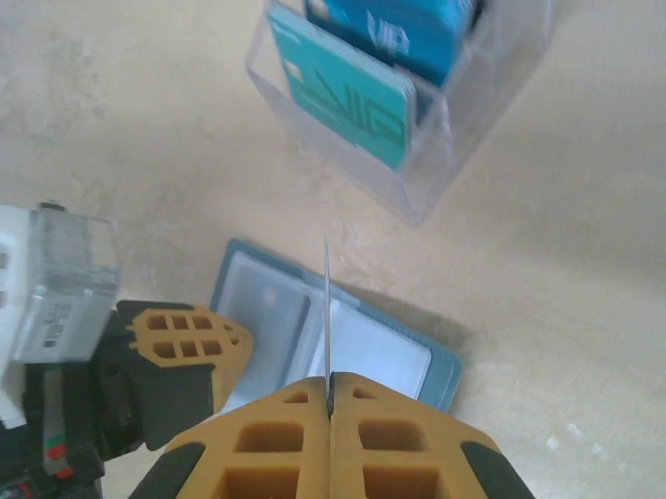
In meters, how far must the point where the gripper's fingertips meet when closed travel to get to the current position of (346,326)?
0.113

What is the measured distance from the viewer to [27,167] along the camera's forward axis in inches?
16.81

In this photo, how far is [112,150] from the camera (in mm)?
342

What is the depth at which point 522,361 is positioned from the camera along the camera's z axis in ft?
0.564

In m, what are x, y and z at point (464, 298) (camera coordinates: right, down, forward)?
(0.061, 0.024, 0.186)

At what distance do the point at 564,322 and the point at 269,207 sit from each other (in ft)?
0.545

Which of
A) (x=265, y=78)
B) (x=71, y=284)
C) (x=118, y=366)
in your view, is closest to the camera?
(x=71, y=284)

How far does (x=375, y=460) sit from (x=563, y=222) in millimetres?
144

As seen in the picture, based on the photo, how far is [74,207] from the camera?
37.2 centimetres

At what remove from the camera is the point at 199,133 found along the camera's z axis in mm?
286

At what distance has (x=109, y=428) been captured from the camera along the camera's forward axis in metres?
0.185

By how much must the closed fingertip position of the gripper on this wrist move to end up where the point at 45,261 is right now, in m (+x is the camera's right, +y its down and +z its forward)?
(-0.090, -0.029, 0.033)

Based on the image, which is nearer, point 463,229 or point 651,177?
point 651,177

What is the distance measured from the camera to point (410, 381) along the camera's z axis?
0.623 ft

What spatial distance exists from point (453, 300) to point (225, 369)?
0.372 ft

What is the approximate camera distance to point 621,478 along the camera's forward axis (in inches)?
6.01

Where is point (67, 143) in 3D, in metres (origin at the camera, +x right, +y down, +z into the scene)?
(-0.249, -0.098, 0.385)

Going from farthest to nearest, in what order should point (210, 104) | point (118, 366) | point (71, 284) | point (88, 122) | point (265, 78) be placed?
point (88, 122) → point (210, 104) → point (265, 78) → point (118, 366) → point (71, 284)

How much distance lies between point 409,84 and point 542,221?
0.263 ft

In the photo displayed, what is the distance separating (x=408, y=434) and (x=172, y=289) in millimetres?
256

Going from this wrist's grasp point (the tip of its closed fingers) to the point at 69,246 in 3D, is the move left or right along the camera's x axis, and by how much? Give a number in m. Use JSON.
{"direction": "left", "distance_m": 0.089}

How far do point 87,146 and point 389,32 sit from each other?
12.41 inches

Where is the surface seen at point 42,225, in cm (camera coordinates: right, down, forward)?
(-9.7, -0.7, 13.6)

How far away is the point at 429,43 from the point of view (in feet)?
0.488

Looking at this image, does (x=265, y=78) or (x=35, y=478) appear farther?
(x=265, y=78)

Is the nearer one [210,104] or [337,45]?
[337,45]

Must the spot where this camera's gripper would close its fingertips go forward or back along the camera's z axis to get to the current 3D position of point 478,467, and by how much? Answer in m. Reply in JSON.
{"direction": "back", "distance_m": 0.036}
